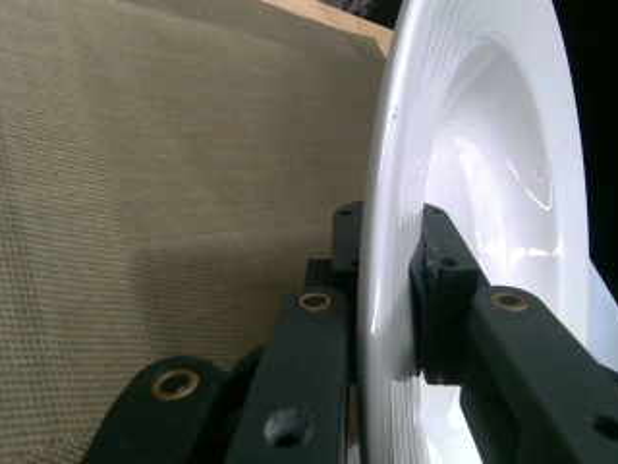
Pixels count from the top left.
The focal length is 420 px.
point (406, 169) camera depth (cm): 8
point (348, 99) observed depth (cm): 33
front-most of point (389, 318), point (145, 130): point (389, 318)
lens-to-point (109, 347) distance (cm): 16
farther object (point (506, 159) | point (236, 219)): point (236, 219)
